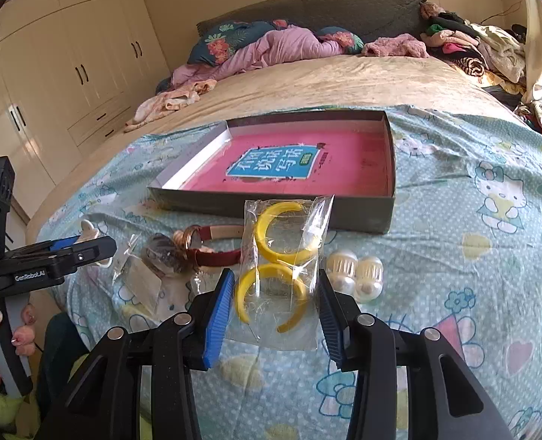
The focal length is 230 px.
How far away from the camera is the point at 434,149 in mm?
259

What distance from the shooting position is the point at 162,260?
0.683ft

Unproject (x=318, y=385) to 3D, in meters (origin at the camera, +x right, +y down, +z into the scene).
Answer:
(0.031, 0.111, 0.124)

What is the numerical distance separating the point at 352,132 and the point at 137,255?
36.4 centimetres

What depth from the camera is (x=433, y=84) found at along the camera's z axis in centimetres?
51.5

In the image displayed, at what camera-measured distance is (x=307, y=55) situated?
116.9 centimetres

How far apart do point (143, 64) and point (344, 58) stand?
233.5cm

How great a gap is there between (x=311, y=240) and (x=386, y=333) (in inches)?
2.48

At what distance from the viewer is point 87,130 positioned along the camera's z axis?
157.1 cm

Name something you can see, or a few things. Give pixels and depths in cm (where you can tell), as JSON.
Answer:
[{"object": "red strap", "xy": [219, 258], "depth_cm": 19.0}, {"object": "flat gray box", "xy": [351, 214], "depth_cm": 18.9}, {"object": "clear bag", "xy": [281, 272]}]

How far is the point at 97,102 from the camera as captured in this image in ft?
5.201

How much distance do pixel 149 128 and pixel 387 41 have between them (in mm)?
1435

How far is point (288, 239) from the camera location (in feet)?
0.398

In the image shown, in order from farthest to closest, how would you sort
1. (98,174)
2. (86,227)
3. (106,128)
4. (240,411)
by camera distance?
(106,128), (98,174), (86,227), (240,411)

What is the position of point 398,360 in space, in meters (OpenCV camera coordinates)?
(0.044, 0.048, 0.059)

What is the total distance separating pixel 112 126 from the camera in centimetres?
183.8

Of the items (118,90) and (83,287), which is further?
(118,90)

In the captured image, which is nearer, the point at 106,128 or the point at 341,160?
the point at 341,160
